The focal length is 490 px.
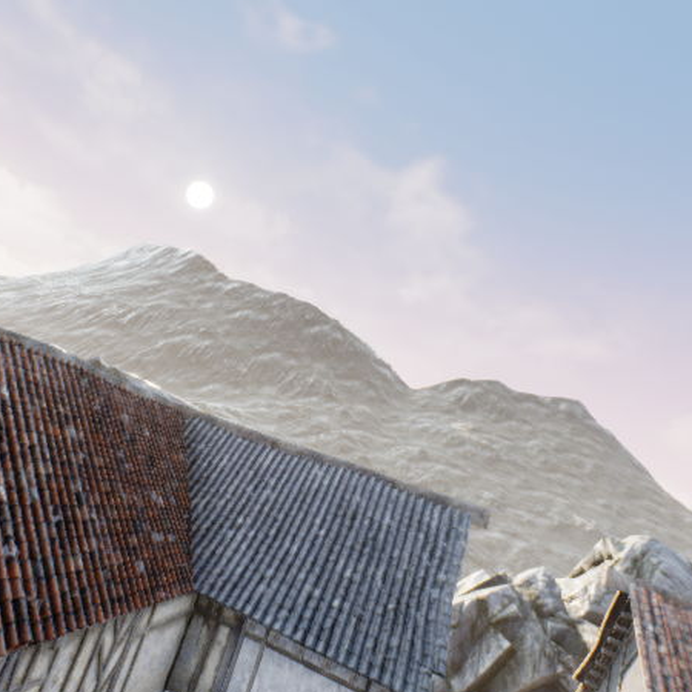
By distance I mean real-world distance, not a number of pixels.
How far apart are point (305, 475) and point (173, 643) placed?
13.3 ft

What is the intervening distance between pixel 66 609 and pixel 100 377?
178 inches

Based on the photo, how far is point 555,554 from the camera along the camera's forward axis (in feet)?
199

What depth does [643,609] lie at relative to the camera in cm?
1056

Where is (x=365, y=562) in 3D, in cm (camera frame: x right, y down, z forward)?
(30, 418, 982)

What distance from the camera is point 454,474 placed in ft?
253

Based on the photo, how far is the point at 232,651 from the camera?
9377mm

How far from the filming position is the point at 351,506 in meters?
10.8

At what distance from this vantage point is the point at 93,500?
7291 millimetres

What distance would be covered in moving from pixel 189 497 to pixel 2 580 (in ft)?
18.2

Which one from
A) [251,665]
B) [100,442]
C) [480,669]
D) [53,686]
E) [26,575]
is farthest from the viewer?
[480,669]

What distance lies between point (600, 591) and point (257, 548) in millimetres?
13215

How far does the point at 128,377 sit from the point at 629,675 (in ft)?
81.9

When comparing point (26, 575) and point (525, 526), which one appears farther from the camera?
point (525, 526)

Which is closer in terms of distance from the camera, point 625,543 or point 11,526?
point 11,526

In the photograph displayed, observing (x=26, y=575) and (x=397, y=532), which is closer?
(x=26, y=575)

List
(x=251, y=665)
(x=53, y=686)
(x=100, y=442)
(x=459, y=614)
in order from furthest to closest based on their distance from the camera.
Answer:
(x=459, y=614), (x=251, y=665), (x=100, y=442), (x=53, y=686)

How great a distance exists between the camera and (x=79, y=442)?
762cm

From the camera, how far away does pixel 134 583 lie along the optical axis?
7.26m

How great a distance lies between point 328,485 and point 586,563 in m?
13.5

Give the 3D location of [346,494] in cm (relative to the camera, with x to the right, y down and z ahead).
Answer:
(-6, 327, 1107)

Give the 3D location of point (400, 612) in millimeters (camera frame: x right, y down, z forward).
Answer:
(896, 4736, 9132)

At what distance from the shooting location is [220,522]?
33.3 feet
